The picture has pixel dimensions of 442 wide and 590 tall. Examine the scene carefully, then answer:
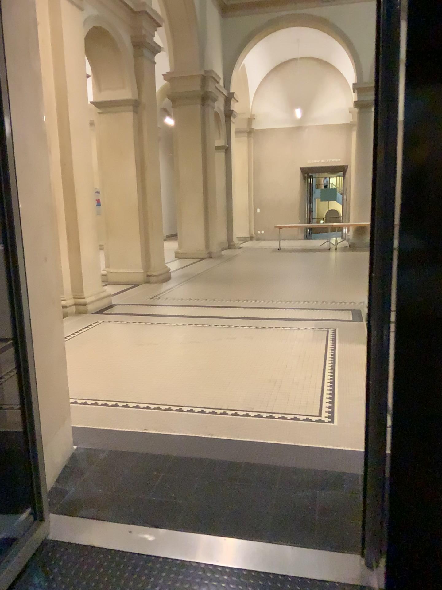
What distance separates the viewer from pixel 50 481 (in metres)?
2.47

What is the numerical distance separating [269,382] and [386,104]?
8.51 ft

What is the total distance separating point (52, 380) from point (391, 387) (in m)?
1.83

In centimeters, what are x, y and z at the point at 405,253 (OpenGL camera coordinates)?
(50, 11, -132)

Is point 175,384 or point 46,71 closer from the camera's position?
point 46,71

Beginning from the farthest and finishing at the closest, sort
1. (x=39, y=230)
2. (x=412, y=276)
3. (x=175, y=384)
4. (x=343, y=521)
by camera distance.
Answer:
(x=175, y=384), (x=39, y=230), (x=343, y=521), (x=412, y=276)

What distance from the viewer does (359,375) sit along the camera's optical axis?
3.91 meters

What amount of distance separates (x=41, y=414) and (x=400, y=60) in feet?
7.22

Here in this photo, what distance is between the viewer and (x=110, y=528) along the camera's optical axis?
2125 mm

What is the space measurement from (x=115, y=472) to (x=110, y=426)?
595 mm

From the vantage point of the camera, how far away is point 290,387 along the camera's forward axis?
3705 mm

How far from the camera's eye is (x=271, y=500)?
2.30m

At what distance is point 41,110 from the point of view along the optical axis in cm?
245

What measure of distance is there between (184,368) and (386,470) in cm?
288

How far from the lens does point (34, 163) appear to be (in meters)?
2.29

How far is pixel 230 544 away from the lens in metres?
2.01

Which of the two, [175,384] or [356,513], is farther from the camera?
[175,384]

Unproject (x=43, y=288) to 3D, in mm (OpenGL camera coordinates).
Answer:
(-896, 26, -2455)

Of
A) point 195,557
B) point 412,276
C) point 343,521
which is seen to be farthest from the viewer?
point 343,521

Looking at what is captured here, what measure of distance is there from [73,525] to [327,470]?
1.27 m

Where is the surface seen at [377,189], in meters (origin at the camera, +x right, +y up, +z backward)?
(0.52, 0.35, -1.64)

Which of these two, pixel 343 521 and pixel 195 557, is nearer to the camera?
pixel 195 557

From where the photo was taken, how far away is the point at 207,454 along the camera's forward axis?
109 inches
